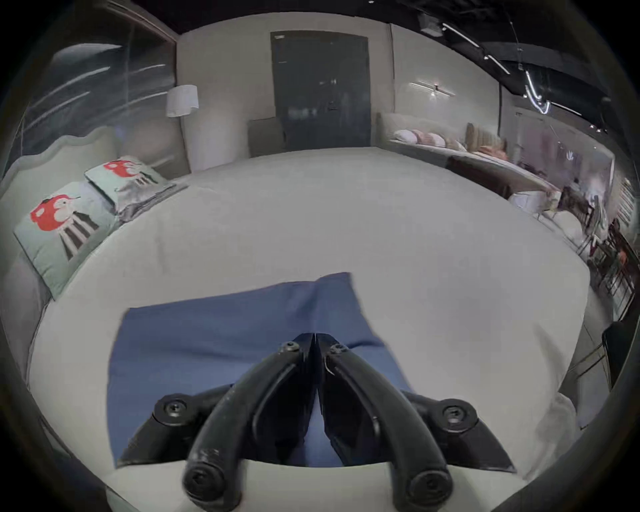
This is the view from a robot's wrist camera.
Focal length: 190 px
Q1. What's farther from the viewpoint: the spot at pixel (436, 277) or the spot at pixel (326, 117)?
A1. The spot at pixel (326, 117).

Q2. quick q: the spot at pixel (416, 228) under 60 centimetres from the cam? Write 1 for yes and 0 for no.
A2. 1

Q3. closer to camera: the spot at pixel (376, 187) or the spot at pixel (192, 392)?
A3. The spot at pixel (192, 392).

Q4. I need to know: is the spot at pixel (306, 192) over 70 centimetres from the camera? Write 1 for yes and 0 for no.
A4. 0

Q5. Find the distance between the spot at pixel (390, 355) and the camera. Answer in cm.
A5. Approximately 13.2 centimetres.

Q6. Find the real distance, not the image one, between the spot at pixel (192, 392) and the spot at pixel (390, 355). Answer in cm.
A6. Approximately 16.3 centimetres.

